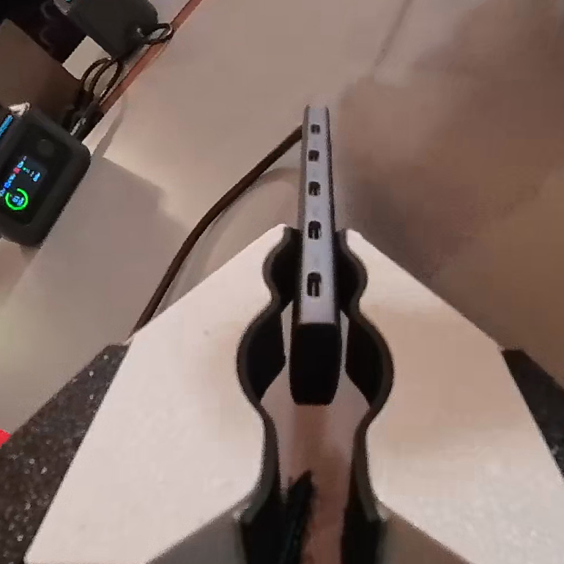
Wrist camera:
Q: Estimate the real-world distance between the slim grey hub at 316,193 and the lit screen at 19,179. Measure in millimetres. Tell me briefly.
A: Looks like 273 mm.
Q: Quick check: how far is the point at 365,190 from the point at 416,97? Measure in millimetres. Tell me briefly.
A: About 41 mm.
Q: Estimate depth: the lit screen at 19,179. Measure in millimetres. Tell me briefly.
A: Maybe 363 mm.
Q: Could you tell me how far apart the point at 455,215 and the point at 459,373 really are? Measure in millimetres. Tell me briefly.
A: Close to 99 mm.
Q: Work out how far the slim grey hub at 316,193 is from the camera's viewpoint. Measure in millimetres. Tell me briefly.
A: 149 mm, roughly.
